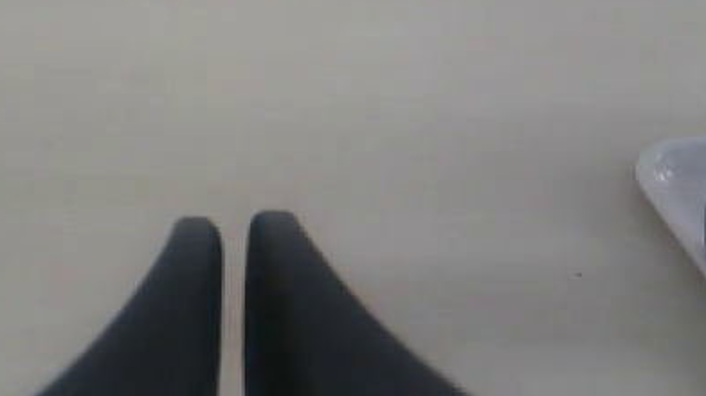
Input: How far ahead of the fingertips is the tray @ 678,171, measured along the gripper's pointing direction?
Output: 26.9 cm
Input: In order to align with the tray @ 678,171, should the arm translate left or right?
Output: right
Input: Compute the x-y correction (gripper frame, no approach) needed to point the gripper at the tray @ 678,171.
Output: 20.2 cm to the right and 11.0 cm down
